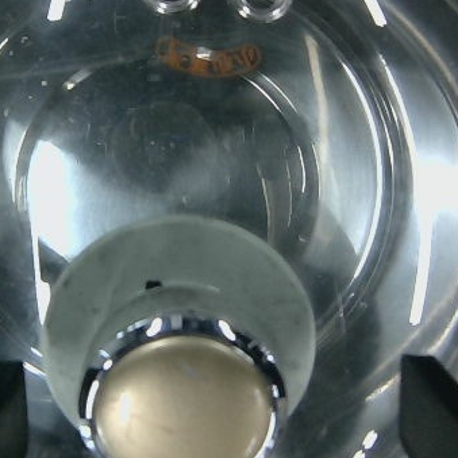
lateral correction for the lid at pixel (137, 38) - 0.023 m left
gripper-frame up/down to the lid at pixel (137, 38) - 0.090 m up
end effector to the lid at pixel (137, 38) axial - 0.110 m
